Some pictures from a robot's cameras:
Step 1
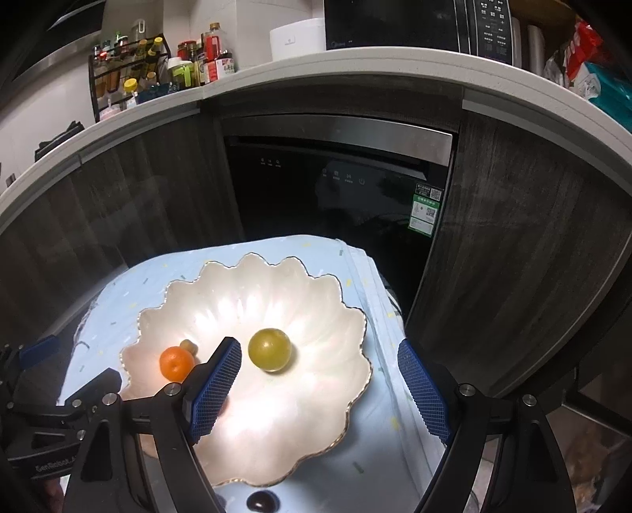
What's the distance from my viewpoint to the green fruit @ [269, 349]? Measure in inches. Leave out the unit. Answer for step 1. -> 9.2
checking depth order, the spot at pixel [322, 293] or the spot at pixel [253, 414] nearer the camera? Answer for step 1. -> spot at pixel [253, 414]
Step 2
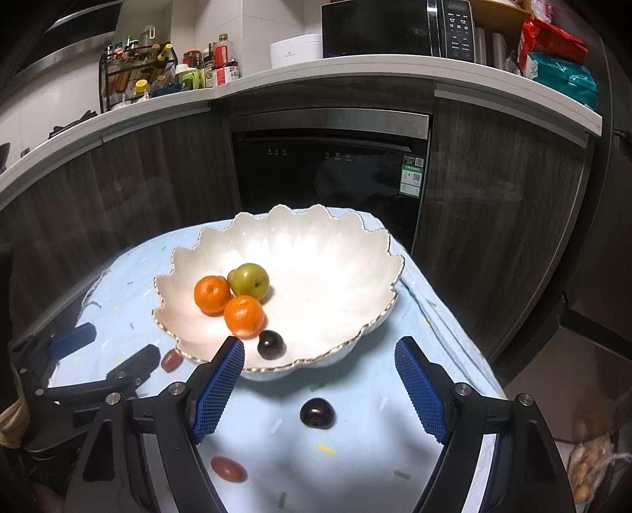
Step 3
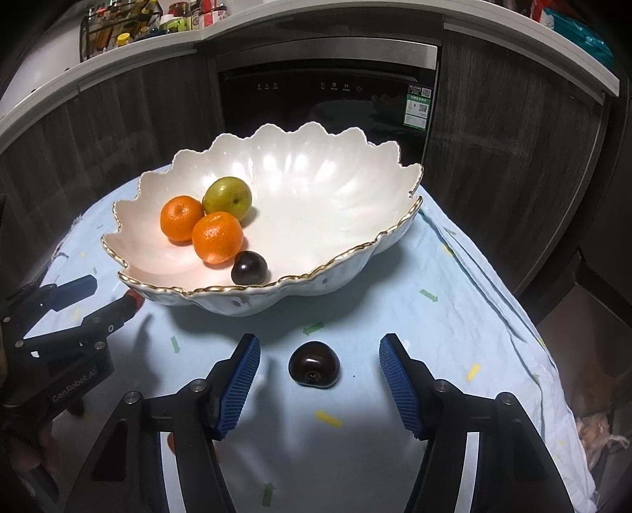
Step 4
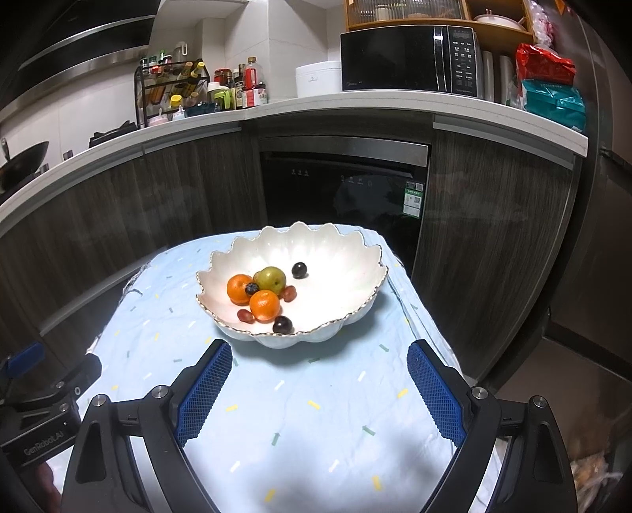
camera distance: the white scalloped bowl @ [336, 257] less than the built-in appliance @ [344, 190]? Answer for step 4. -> yes
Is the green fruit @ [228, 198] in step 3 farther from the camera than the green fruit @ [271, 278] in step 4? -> no
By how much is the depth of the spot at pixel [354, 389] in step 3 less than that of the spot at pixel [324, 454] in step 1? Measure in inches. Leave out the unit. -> 2.4
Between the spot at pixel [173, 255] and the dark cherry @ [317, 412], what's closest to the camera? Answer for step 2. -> dark cherry @ [317, 412]
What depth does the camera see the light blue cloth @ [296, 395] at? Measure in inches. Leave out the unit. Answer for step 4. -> 9.7
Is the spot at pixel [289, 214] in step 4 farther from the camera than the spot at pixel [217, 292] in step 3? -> yes
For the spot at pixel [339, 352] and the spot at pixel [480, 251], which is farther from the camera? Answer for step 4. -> spot at pixel [480, 251]
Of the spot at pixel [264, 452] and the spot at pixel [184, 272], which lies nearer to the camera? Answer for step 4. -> spot at pixel [264, 452]
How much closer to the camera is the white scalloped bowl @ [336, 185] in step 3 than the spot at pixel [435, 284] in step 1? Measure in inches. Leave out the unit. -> 5.8
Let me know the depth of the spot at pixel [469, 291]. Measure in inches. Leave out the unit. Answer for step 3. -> 6.6
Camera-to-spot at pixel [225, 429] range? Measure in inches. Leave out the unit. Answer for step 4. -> 8.1
